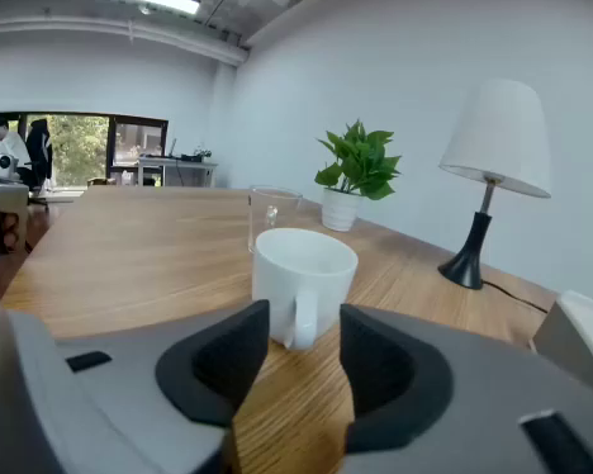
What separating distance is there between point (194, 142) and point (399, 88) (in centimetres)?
326.5

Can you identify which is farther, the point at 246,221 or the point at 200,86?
the point at 200,86

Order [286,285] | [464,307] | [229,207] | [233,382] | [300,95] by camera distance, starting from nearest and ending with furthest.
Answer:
1. [233,382]
2. [286,285]
3. [464,307]
4. [229,207]
5. [300,95]

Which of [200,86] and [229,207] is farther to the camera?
[200,86]

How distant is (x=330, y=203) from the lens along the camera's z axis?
0.464m

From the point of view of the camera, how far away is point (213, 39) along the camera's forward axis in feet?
5.864

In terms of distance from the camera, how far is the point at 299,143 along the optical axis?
149.5cm

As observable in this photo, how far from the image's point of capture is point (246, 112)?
2.145 meters

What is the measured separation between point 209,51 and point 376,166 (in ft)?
10.881

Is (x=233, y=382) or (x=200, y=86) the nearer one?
(x=233, y=382)

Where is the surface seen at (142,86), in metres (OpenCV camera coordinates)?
(-2.418, -2.210, 1.923)

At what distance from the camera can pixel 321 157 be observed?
4.377ft

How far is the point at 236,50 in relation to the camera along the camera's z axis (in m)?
2.012

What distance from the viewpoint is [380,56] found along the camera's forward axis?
32.25 inches

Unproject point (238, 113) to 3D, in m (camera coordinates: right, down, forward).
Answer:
(-0.833, -1.724, 2.301)

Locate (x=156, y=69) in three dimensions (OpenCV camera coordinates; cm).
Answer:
(-222.7, -251.0, 189.0)

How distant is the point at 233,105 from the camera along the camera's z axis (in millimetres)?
2436

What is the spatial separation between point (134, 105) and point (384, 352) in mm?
3788

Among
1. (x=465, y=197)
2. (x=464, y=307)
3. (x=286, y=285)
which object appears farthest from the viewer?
(x=465, y=197)

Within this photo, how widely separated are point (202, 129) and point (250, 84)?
1305 mm

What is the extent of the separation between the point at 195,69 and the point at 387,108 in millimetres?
3260

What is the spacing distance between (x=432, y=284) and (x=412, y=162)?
0.825 meters

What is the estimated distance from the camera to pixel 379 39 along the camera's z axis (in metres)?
0.784
